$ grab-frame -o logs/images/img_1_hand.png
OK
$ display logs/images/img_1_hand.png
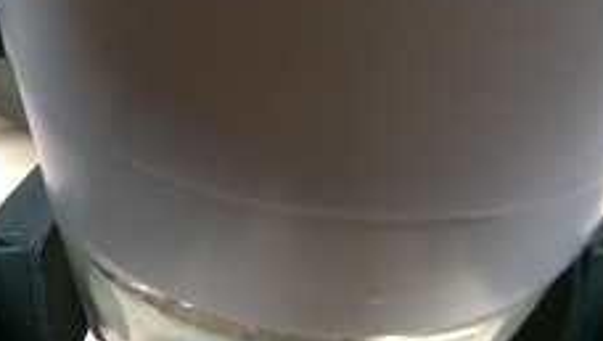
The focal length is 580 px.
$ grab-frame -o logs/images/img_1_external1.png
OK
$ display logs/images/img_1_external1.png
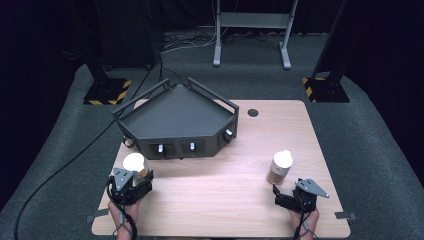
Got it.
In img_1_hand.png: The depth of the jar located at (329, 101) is 4 centimeters.
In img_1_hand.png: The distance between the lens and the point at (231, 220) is 5 centimeters.
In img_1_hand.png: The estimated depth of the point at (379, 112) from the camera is 4 centimeters.
